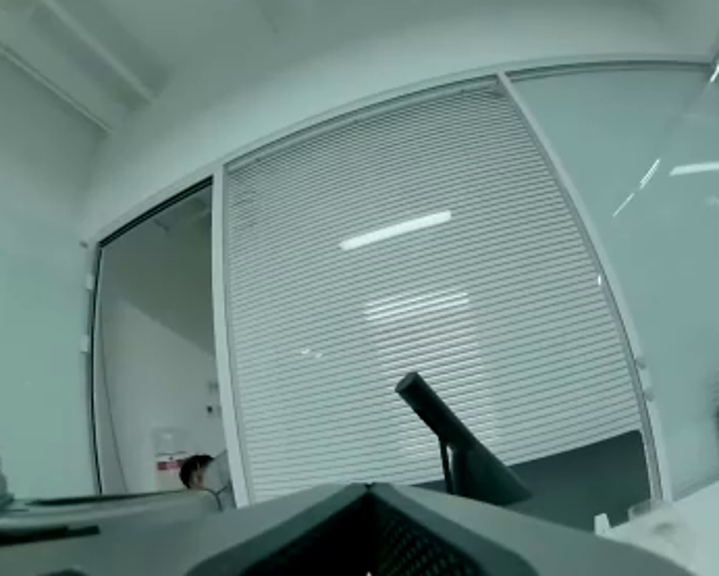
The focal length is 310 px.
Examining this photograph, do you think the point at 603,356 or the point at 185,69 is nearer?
the point at 603,356

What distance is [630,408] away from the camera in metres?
0.634

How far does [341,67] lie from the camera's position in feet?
4.422

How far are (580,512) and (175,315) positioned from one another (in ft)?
7.628

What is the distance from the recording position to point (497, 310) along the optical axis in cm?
84.1

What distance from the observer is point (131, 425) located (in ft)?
5.614

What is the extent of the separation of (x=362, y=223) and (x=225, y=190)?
0.661 meters

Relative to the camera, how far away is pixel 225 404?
0.964 meters

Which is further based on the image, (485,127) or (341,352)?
(485,127)

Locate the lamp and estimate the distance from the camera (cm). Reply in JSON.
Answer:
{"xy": [451, 431], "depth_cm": 42.8}

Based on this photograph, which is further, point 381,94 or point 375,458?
point 381,94

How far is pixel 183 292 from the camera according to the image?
1.985 metres

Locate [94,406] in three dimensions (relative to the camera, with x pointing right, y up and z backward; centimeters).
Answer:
(-134.7, -54.2, -125.3)

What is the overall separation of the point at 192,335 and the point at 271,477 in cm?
142.8

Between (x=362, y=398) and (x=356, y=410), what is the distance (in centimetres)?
4.1

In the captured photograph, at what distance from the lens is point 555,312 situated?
2.585ft

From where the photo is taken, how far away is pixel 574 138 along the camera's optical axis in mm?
928

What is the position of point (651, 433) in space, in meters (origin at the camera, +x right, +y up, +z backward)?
(0.773, -0.358, -0.575)
